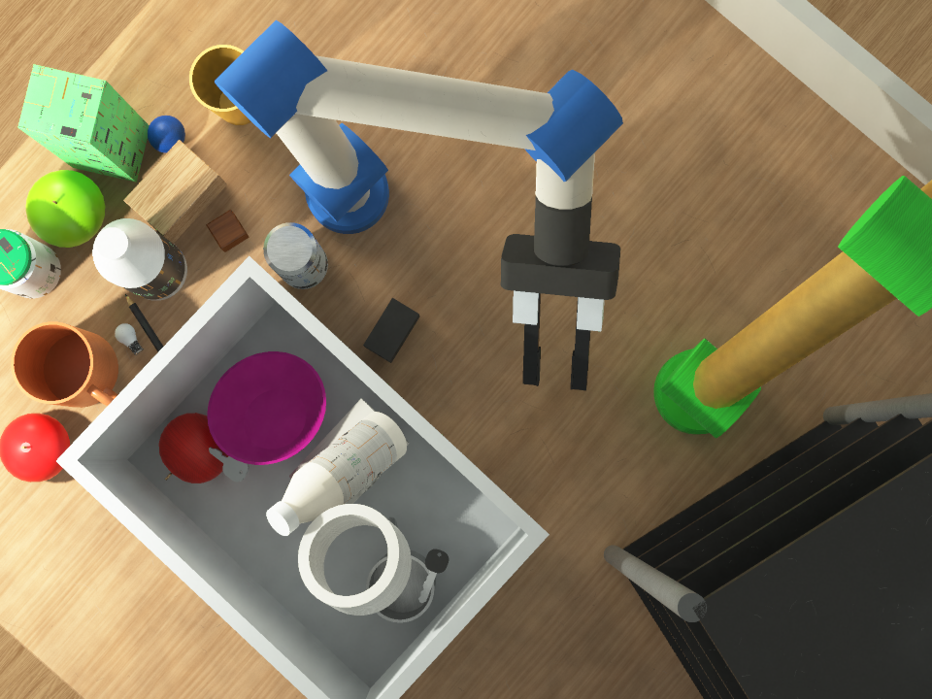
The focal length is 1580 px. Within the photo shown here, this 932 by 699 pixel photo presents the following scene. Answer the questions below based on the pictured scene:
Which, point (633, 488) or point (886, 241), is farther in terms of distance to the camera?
point (633, 488)

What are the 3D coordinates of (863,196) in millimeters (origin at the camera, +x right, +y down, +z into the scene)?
(427, -164, 1694)

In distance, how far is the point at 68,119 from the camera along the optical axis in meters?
1.49

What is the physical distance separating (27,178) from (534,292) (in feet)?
1.95

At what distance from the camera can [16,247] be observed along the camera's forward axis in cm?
156.6

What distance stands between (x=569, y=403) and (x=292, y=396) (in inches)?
11.56

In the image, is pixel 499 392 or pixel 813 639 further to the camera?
pixel 499 392

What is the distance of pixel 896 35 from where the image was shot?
249.3 cm

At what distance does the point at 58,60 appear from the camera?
8.171 ft

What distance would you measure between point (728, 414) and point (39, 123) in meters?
0.72

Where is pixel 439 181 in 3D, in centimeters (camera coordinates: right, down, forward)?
(-2.9, -18.1, 169.5)

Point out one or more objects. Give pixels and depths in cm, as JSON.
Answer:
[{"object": "block", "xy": [227, 231], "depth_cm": 166.1}]

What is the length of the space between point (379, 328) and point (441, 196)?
162 mm

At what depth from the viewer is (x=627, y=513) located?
1.67m

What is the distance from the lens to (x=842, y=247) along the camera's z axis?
3.665 ft

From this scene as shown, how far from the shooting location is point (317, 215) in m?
1.66

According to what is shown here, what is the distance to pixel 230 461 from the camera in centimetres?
159.5
